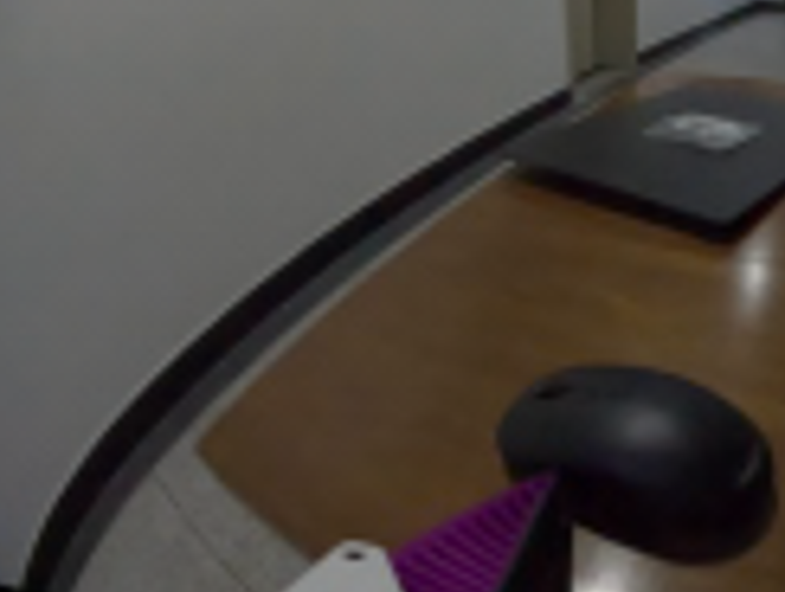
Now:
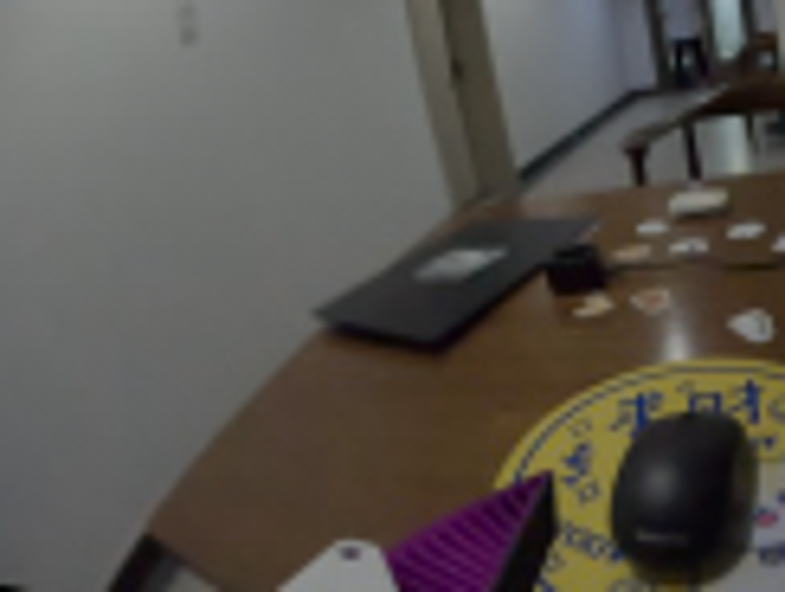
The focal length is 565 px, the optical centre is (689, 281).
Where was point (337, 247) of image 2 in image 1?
[445, 94]
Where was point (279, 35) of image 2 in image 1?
out of view
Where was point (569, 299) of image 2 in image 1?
out of view
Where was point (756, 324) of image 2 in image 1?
out of view
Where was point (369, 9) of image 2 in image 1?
out of view
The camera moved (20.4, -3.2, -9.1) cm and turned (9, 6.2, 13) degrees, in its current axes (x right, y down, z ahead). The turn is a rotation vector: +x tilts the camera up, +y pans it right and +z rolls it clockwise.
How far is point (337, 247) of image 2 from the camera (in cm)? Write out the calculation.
Same point in image 1: (445, 94)
Lens distortion: too large to triangulate
Depth ≈ 213.3 cm
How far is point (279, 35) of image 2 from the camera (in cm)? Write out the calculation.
Same point in image 1: out of view, so can't triangulate
Depth ≈ 164.7 cm
